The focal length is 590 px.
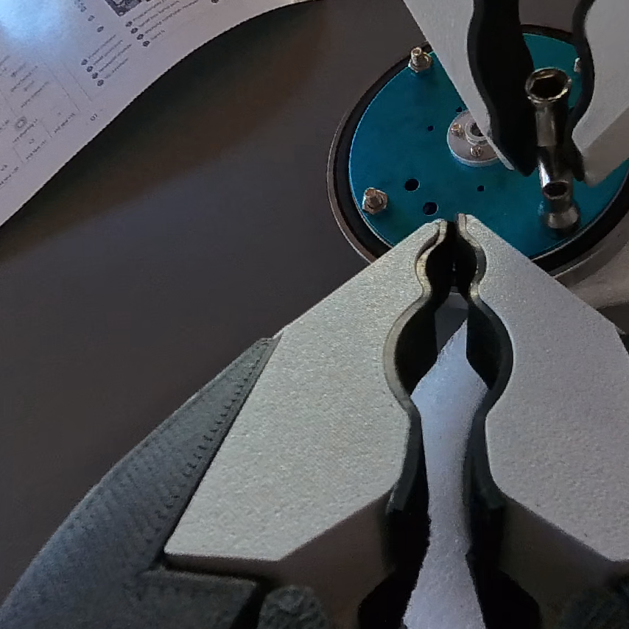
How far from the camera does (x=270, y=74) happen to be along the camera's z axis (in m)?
0.242

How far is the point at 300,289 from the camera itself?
19.4 cm

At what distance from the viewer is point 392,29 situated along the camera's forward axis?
0.225 meters

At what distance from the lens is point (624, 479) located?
0.219 ft

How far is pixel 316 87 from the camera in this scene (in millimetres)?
228

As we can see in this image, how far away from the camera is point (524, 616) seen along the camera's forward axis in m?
0.130

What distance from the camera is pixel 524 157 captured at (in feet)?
0.400

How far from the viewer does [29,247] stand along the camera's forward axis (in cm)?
25.3

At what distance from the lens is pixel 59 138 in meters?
0.259
